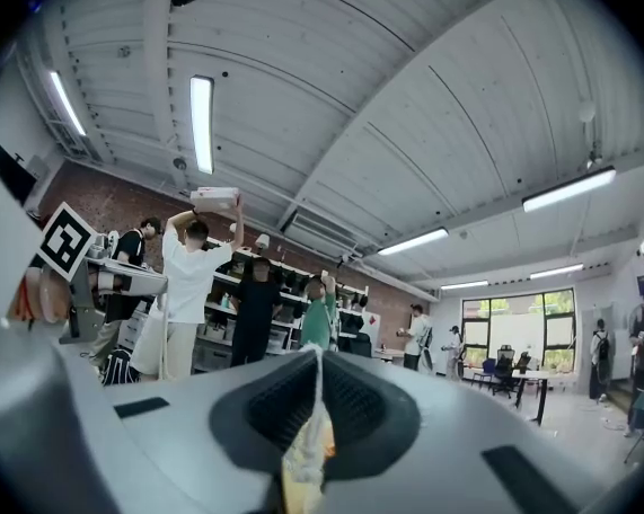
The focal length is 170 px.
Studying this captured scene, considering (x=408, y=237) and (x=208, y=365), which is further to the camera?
(x=408, y=237)

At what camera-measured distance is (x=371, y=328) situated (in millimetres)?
3302

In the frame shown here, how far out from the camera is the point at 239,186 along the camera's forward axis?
2.65 metres

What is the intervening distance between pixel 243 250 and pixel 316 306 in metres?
1.38

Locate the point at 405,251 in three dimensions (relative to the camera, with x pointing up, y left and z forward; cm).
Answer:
(12.8, -187.9, 360.5)

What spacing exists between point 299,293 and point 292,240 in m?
1.16

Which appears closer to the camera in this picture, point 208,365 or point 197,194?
point 197,194

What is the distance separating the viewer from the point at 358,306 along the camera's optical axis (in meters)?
3.26

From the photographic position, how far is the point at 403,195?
216.5 centimetres

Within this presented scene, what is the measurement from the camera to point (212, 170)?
71.42 inches

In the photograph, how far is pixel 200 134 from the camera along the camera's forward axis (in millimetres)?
1308

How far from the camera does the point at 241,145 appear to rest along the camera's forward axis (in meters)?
1.88

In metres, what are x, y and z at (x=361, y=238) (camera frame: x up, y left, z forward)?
(0.384, -0.806, 3.420)

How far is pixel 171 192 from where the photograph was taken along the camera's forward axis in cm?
246.5

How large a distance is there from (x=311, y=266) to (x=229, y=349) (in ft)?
7.25

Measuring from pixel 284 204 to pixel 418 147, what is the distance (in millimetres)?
2221

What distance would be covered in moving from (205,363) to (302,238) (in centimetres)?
266.5

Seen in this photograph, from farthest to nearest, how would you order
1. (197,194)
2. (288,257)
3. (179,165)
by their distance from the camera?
(288,257) > (179,165) > (197,194)

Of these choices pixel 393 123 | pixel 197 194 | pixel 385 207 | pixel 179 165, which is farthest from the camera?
pixel 385 207

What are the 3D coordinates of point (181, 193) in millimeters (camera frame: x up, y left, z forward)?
(1226, 2629, 2573)

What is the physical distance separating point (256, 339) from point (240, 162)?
2.41 meters

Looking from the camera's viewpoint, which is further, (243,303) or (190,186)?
(190,186)

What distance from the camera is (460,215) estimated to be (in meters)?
2.09
